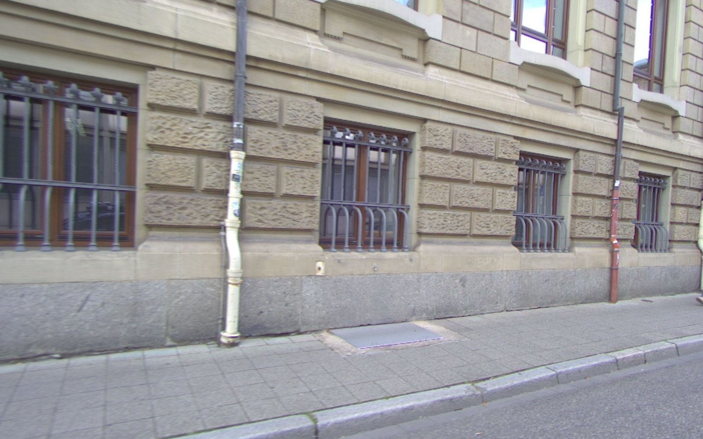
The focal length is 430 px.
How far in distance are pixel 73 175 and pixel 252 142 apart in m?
1.79

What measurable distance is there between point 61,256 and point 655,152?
34.5ft

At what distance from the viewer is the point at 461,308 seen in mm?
6397

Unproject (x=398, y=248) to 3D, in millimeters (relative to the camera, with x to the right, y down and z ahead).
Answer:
(642, 378, 5929)

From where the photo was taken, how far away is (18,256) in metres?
3.89

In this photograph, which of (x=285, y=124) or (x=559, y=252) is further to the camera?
(x=559, y=252)

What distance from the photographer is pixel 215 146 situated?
475 centimetres

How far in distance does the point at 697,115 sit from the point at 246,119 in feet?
33.9

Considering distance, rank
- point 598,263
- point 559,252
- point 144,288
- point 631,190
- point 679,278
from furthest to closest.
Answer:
point 679,278 → point 631,190 → point 598,263 → point 559,252 → point 144,288

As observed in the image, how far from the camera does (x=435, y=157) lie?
20.2 ft

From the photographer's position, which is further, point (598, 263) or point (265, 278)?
point (598, 263)

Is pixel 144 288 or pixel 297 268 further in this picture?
pixel 297 268

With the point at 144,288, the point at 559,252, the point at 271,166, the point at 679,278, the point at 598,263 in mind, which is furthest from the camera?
the point at 679,278

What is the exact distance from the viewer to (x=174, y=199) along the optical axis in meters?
4.56

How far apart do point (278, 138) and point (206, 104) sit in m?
0.85

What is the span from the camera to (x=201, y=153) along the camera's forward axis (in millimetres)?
4714

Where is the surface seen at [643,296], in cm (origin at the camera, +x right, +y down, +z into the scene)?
(582, 149, 845)

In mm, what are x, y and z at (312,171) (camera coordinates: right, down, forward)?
(-474, -557, 5277)

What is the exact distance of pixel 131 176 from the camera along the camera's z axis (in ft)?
15.2

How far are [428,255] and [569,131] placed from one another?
12.2ft

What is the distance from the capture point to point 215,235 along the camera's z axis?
4.75 meters

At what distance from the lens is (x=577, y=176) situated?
7.76 metres

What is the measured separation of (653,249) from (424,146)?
6287 mm
